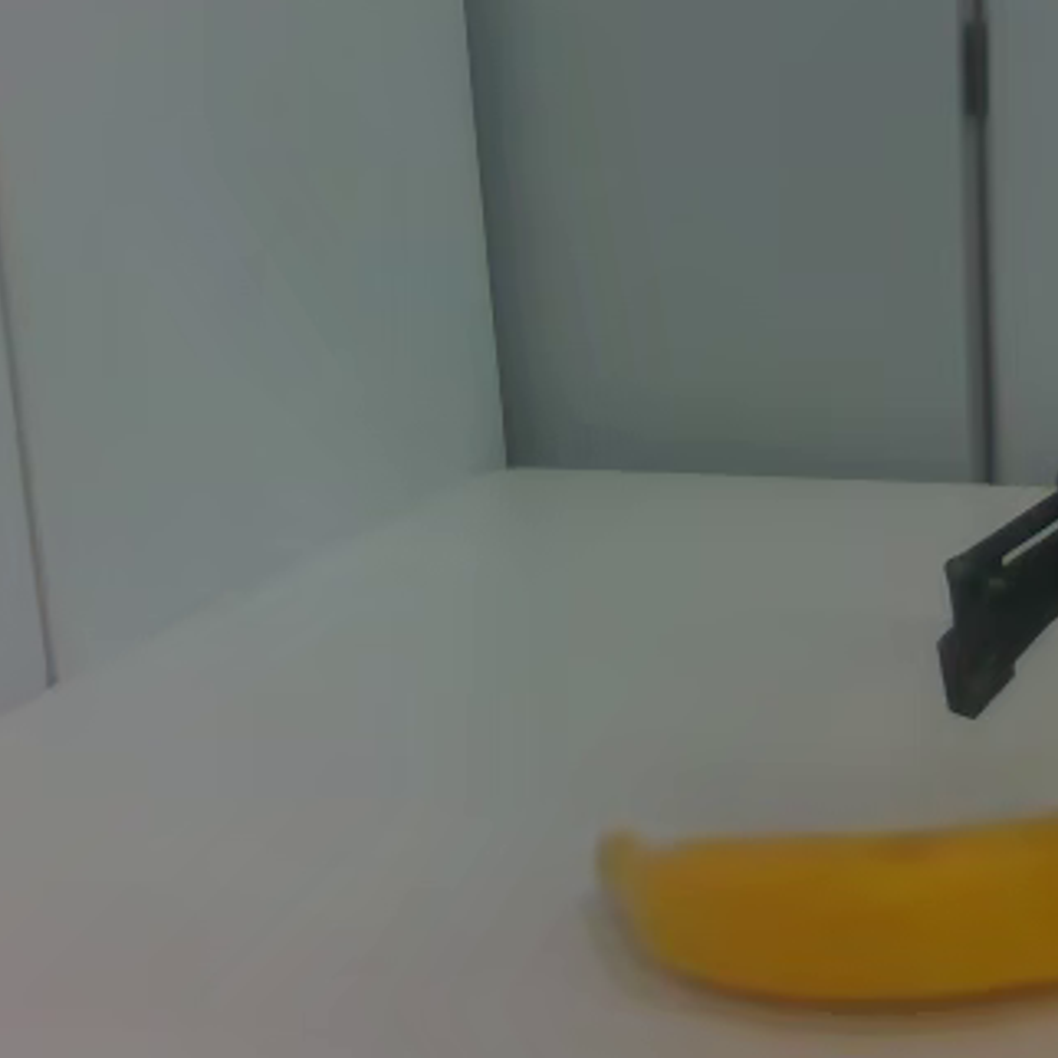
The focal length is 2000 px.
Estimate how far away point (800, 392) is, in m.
0.998
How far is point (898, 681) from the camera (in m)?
0.703
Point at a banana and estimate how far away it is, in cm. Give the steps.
Pixel: (951, 911)
Endpoints: (984, 825), (998, 996)
Size in the image = sqrt((998 - 984)^2 + (996 - 825)^2) = 172 px
Real size ≈ 3.9 cm
Distance = focal length * real size / size in the image = 2000 * 3.9 / 172 = 45.3 cm
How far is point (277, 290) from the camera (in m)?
0.881
